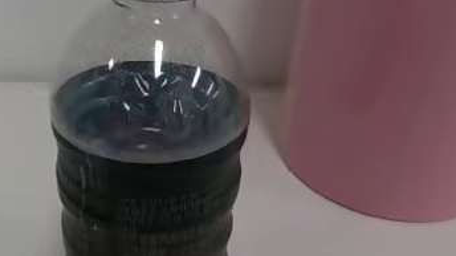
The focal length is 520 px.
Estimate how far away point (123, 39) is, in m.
0.154
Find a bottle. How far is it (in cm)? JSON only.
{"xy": [150, 121], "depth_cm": 15.3}
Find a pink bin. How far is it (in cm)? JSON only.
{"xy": [397, 77], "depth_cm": 27.1}
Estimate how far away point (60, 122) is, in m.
0.166
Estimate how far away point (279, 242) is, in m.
0.299
